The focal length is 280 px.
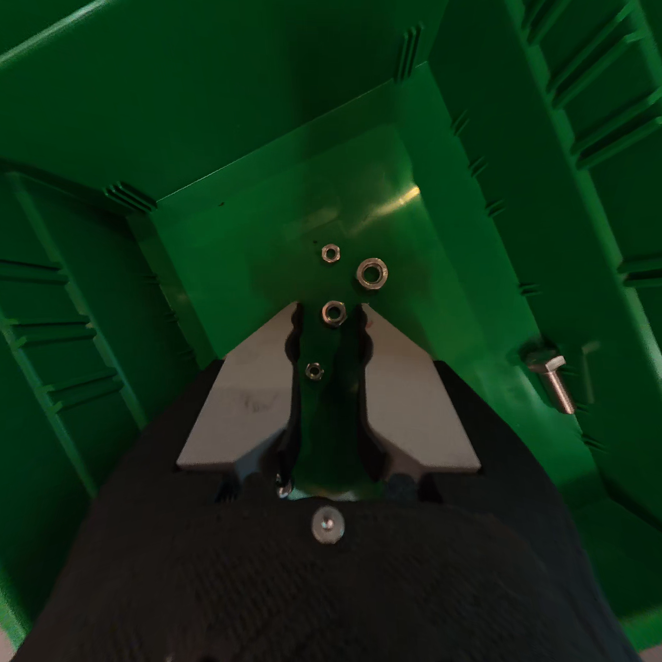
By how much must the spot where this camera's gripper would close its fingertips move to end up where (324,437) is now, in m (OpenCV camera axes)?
(-0.003, 0.077, 0.010)

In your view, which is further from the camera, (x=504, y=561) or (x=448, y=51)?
(x=448, y=51)

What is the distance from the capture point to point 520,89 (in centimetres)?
10.6

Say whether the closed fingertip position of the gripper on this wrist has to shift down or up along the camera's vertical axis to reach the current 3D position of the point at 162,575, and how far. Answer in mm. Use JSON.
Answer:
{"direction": "down", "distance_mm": 53}

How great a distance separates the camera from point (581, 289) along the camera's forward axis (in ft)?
0.390

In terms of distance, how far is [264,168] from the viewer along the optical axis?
151 millimetres

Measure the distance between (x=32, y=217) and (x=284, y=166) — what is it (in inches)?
4.34

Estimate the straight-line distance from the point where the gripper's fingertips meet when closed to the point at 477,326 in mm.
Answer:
83

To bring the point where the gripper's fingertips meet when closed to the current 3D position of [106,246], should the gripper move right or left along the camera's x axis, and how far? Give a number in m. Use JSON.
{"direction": "left", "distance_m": 0.109}

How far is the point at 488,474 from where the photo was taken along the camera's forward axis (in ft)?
0.202

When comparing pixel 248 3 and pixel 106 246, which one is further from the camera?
pixel 106 246

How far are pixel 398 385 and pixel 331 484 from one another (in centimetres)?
11.2

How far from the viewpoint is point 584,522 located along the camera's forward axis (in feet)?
0.505

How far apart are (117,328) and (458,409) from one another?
0.137m

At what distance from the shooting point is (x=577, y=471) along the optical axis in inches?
6.27

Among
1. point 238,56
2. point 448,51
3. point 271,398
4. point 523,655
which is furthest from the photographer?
point 448,51

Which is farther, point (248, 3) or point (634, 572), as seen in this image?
point (634, 572)

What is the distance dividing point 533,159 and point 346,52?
91 mm

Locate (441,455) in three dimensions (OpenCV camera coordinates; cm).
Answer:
(2.6, 2.9, 6.5)

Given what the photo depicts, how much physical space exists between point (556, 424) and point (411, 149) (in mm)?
173

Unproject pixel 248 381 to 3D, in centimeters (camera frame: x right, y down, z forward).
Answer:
(-2.5, 1.6, 8.5)

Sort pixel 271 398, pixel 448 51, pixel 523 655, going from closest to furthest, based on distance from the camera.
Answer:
pixel 523 655, pixel 271 398, pixel 448 51

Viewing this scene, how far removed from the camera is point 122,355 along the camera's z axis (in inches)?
4.60

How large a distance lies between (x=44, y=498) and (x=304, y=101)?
18.0 centimetres

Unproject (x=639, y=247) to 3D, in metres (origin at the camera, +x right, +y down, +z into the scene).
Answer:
(0.106, -0.028, 0.095)

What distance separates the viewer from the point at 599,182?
9.8cm

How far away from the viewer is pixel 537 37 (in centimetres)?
9.4
